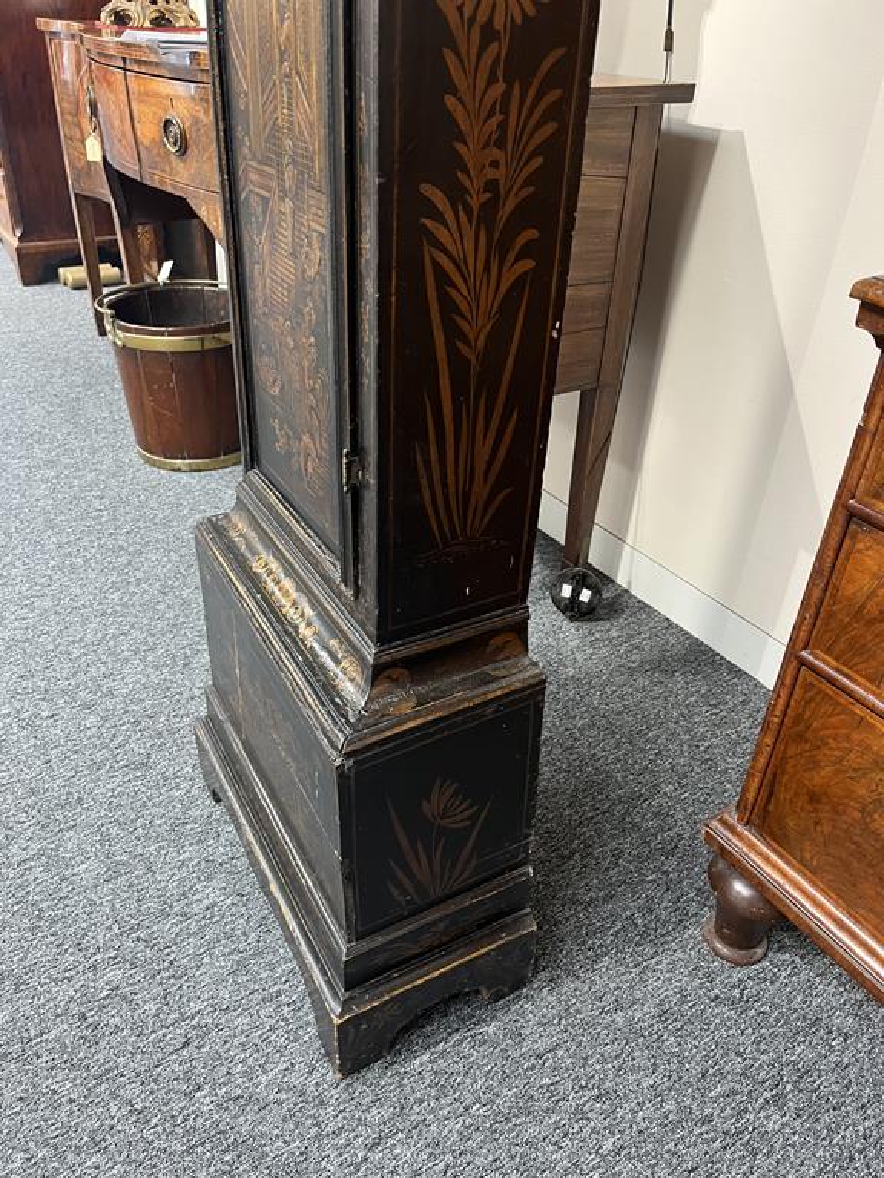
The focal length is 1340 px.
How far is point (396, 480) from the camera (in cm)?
123.2
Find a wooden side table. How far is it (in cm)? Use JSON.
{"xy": [606, 273], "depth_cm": 183.5}
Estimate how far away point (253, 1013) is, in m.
1.491
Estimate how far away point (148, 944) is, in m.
1.554
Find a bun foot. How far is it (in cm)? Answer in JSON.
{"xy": [737, 916], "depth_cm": 152.6}
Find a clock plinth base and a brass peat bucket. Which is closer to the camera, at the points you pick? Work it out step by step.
Clock plinth base: at (393, 990), depth ≈ 142.2 cm
Brass peat bucket: at (177, 371), depth ≈ 234.7 cm
Comparison: 142.2 < 234.7
Answer: clock plinth base
